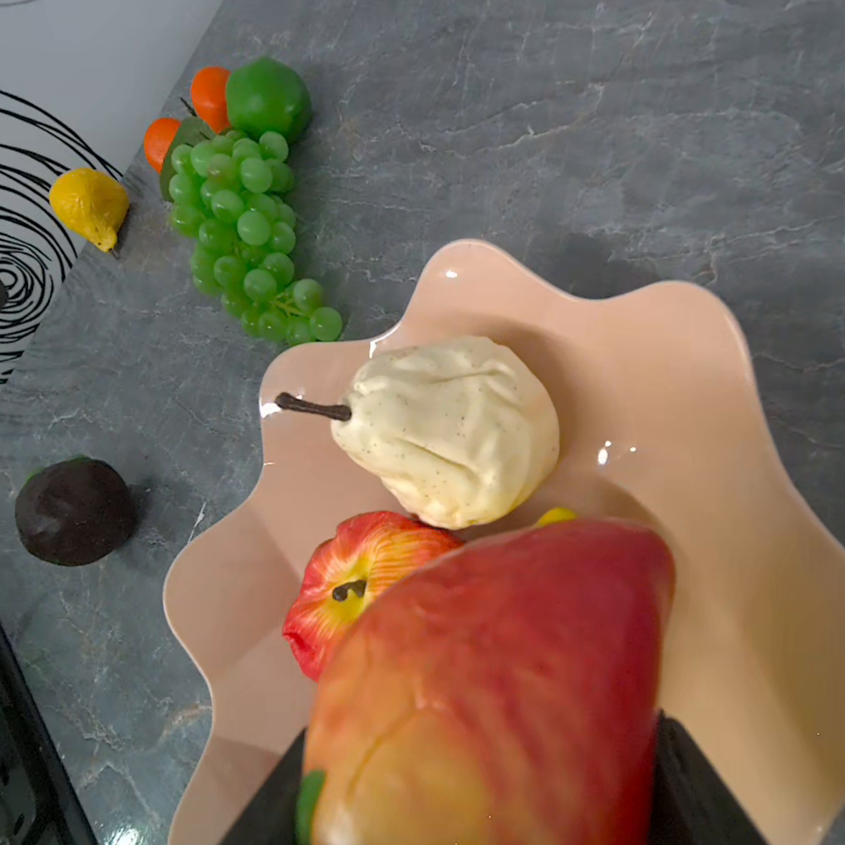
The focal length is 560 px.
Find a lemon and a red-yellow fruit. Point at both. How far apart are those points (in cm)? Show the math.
Lemon: pixel (85, 193), depth ≈ 45.6 cm
Red-yellow fruit: pixel (479, 739), depth ≈ 6.4 cm
Gap in the image plane ≈ 39.0 cm
Depth gap = 45.6 - 6.4 = 39.2 cm
Distance = √(gap in the image plane² + depth gap²) = √(39.0² + 39.2²) = 55.3 cm
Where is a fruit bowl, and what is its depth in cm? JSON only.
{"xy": [783, 677], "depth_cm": 14.7}
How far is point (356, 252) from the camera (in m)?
0.344
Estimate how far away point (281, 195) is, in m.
0.393
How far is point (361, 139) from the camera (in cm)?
37.3
